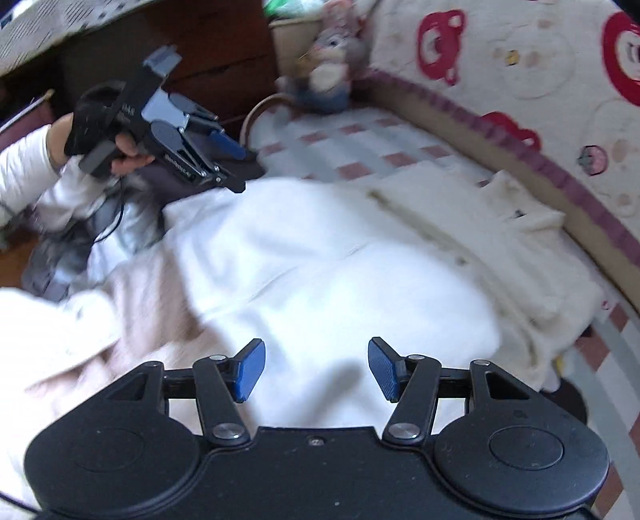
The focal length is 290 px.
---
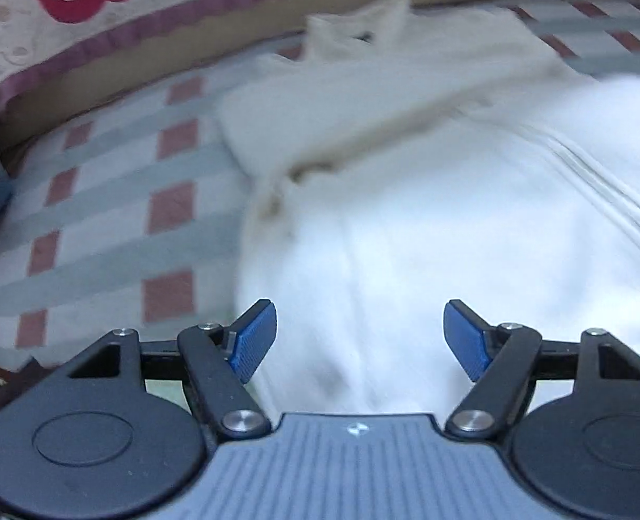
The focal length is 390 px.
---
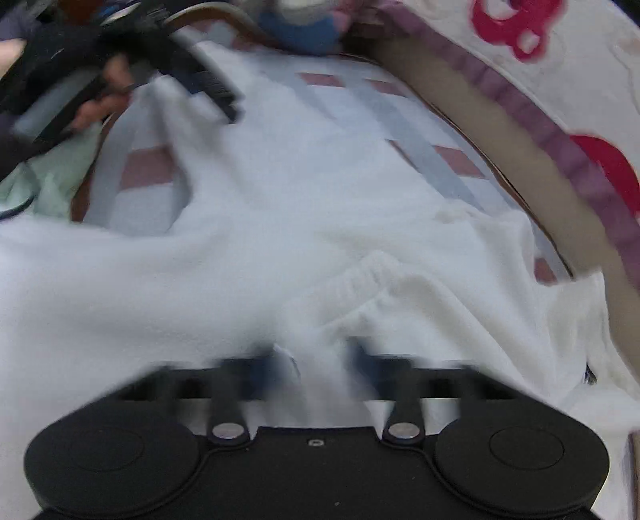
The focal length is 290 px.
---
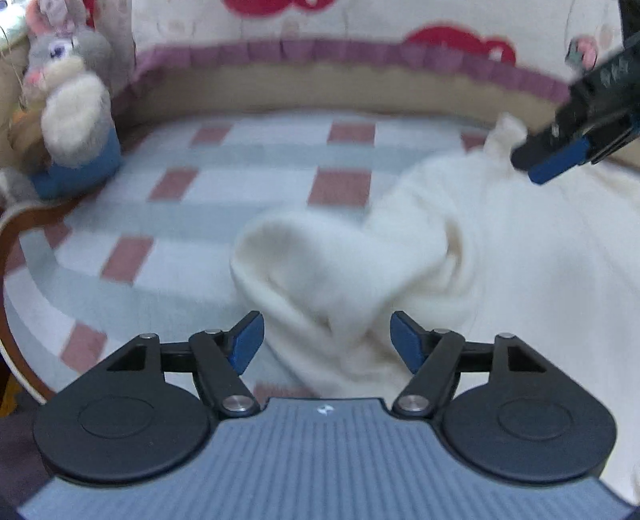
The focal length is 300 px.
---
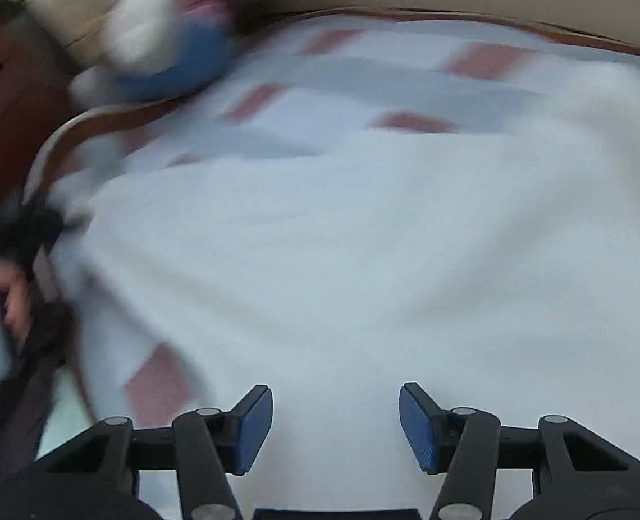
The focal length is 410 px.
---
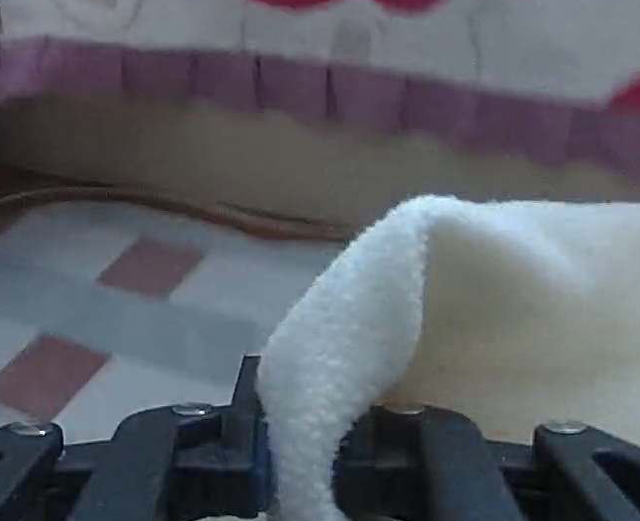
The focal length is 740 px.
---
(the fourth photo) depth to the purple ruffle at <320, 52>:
40 centimeters.
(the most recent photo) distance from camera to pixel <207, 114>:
58 centimeters.
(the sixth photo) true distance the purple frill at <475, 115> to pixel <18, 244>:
38 centimeters.
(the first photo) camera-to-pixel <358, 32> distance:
82 centimeters.
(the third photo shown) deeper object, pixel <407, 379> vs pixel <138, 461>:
Pixel <407, 379>.
